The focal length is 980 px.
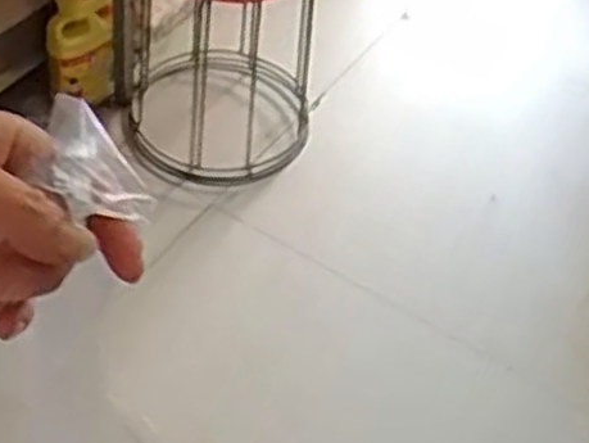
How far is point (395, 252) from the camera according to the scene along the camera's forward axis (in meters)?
1.759

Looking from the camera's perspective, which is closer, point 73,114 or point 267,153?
point 73,114

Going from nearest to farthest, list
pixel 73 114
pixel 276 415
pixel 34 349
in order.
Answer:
pixel 73 114 < pixel 34 349 < pixel 276 415

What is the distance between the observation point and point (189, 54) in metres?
1.891

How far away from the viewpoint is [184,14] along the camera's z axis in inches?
75.35

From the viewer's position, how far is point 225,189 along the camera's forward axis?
174.2 cm

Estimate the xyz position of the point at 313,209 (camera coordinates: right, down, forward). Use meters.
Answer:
(0.036, -0.022, 1.835)

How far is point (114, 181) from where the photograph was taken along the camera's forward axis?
1.260 feet

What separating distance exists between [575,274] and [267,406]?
58.7cm

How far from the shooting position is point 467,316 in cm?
166.2

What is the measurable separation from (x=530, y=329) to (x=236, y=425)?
51.0 cm

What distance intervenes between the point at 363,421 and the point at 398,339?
0.477ft

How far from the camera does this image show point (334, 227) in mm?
1807

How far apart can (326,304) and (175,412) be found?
0.307 metres

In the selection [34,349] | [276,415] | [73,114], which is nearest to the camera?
[73,114]

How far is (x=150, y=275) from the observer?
172.2 centimetres

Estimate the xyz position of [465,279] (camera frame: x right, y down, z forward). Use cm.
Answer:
(29.4, 9.9, 171.7)

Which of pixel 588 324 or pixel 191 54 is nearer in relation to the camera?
pixel 588 324

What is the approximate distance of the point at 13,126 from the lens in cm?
38.4

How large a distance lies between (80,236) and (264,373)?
1.309 m

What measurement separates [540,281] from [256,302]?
0.495m

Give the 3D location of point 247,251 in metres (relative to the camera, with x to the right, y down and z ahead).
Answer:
(-0.083, 0.052, 1.725)

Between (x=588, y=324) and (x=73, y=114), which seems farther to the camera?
(x=588, y=324)
